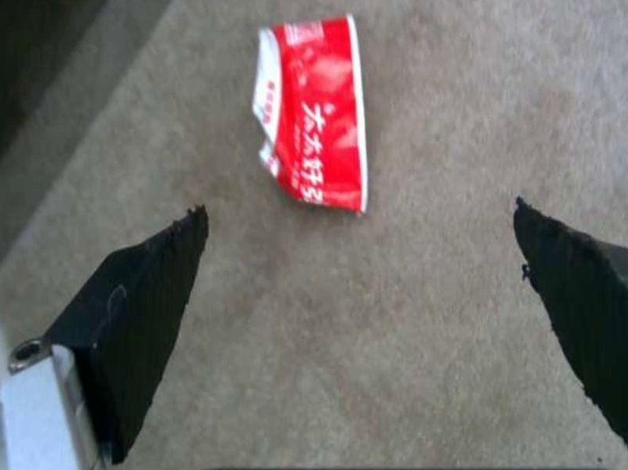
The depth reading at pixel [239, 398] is 345 mm.
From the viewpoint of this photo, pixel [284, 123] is 333 mm away.
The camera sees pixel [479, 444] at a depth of 266 mm.
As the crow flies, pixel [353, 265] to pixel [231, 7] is 295 mm.
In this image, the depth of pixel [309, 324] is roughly 334 mm.
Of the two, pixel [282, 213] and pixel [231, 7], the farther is pixel [231, 7].
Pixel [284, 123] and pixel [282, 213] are 70 mm apart.
